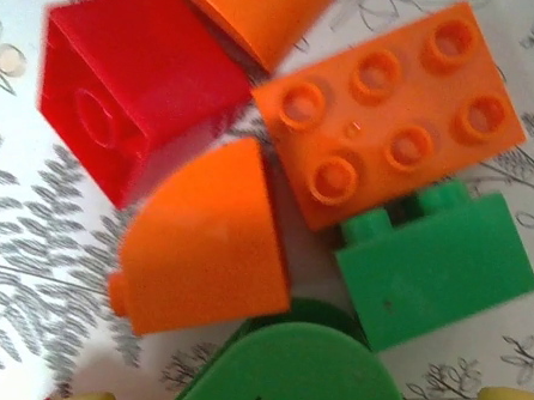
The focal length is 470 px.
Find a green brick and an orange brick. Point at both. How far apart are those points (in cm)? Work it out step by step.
Green brick: at (429, 271), depth ≈ 8.3 cm
Orange brick: at (405, 109), depth ≈ 9.3 cm
Offset in the image plane ≈ 3.2 cm
Depth offset = 9.3 − 8.3 = 1.0 cm
Total distance = √(offset in the image plane² + depth offset²) = √(3.2² + 1.0²) = 3.4 cm
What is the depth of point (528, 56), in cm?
11.2
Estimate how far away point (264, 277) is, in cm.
8.3
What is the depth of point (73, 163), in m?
0.12
